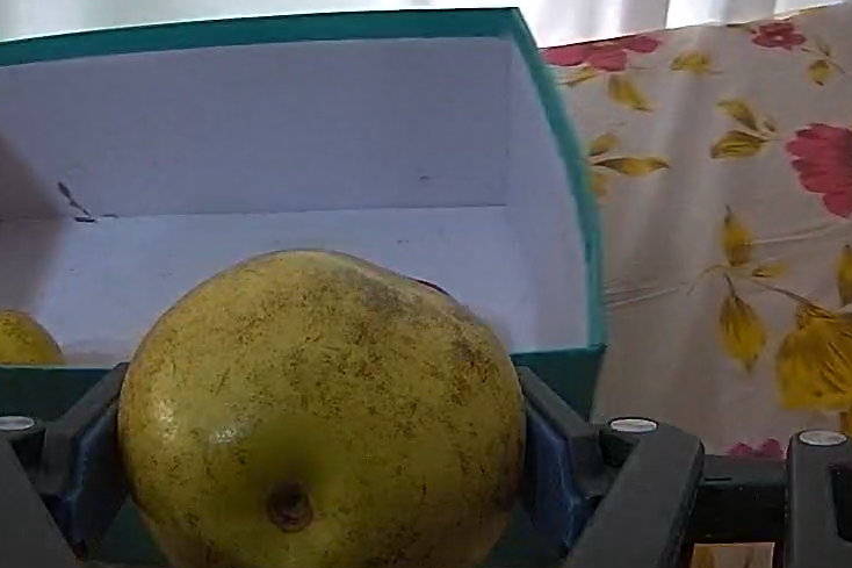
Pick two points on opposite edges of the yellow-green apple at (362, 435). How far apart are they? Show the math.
Actual span ~ 5.2 cm
Opposite edges: (117, 435), (524, 435)
Apparent span = 524 - 117 = 407 px
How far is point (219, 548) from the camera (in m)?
0.096
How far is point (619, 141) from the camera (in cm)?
46.3
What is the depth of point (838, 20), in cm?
54.8
